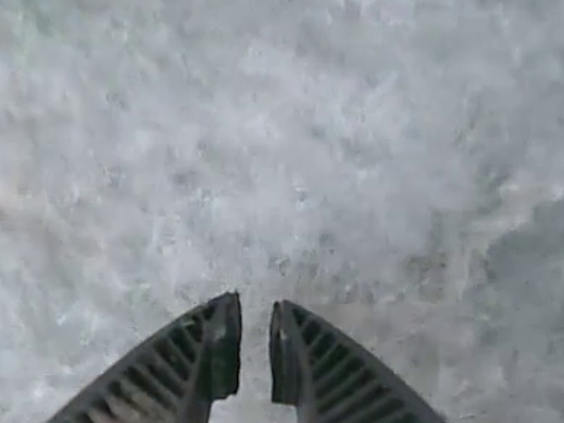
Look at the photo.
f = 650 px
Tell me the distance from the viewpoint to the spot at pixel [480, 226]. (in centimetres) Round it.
17 centimetres.
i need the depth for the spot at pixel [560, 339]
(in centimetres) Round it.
16 centimetres.
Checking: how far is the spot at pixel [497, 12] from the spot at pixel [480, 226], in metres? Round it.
0.06 metres.
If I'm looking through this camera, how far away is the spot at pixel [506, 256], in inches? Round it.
7 inches.
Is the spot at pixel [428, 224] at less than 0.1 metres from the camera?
Nope.
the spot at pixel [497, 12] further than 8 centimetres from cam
Yep.
